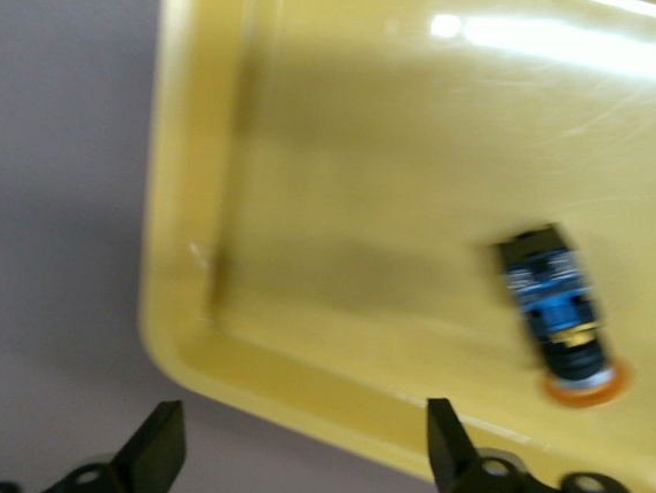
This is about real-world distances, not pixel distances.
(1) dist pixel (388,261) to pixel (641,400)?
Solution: ~14.7 cm
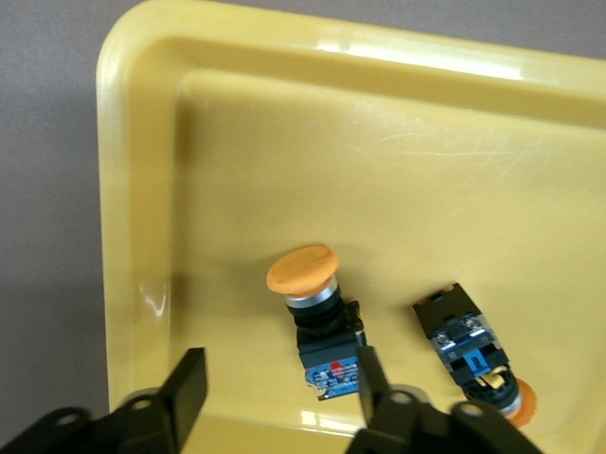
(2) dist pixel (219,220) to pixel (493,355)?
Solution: ~15.8 cm
